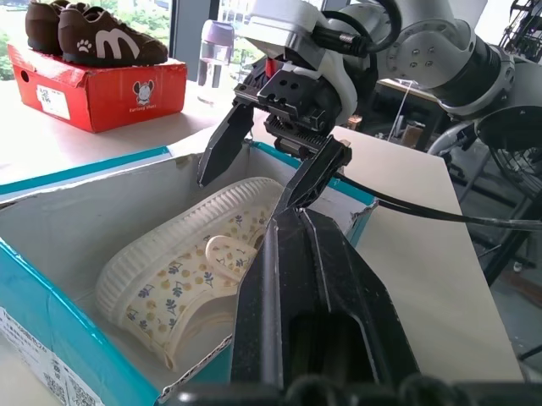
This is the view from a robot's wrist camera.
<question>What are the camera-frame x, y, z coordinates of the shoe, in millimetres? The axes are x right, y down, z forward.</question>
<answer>[-225, -217, 422]</answer>
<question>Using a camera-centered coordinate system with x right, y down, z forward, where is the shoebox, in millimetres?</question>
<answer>[-226, -142, 434]</answer>
